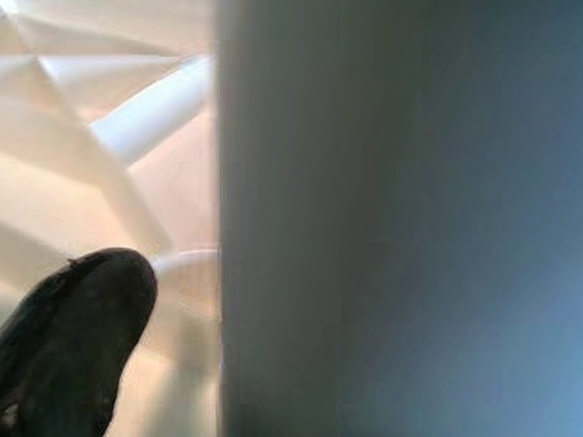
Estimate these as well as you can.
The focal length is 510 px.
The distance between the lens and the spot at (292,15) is 5.5 cm.
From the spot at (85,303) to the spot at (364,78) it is 5.1 cm.
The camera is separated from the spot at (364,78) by 5.1 cm.
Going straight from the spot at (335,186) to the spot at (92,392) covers 4.4 cm.
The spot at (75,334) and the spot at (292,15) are 5.0 cm apart.
